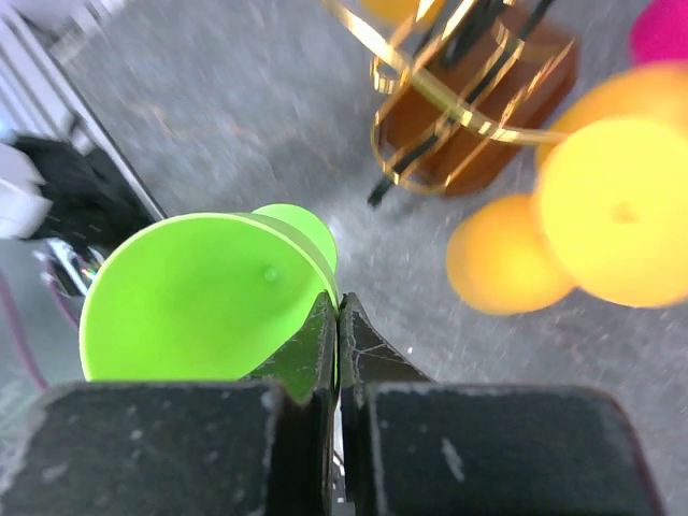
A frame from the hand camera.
lens-to-point (410,192) distance	44.7 centimeters
lens-to-point (291,162) distance	46.6 centimeters
lens-to-point (311,339) distance	10.1 centimeters
lens-to-point (592,108) distance	26.8 centimeters
lens-to-point (586,241) distance	16.3 centimeters
lens-to-point (65,159) distance	35.8 centimeters
point (579,328) depth from viewpoint	41.5 centimeters
